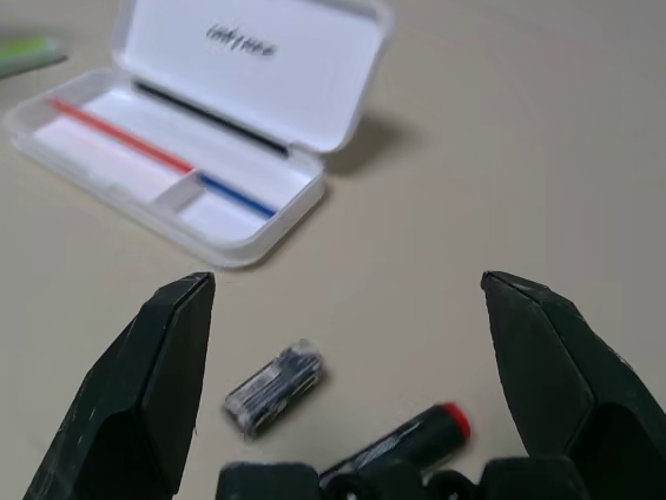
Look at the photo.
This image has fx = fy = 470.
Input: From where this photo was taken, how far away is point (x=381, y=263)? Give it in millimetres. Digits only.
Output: 238
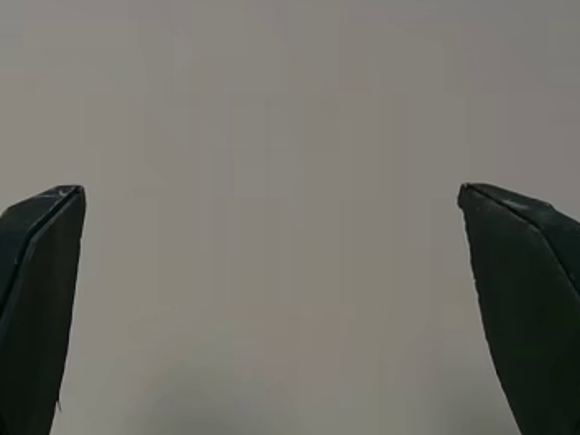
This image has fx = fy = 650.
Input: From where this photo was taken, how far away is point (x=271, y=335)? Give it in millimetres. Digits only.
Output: 200
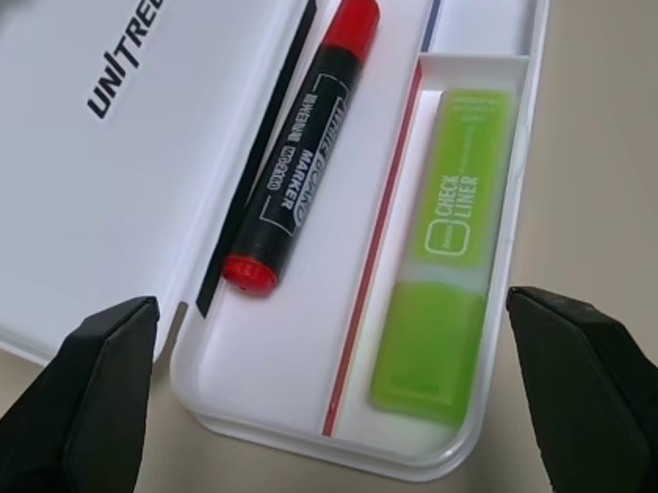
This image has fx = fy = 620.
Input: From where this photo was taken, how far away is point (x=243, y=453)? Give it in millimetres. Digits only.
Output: 168
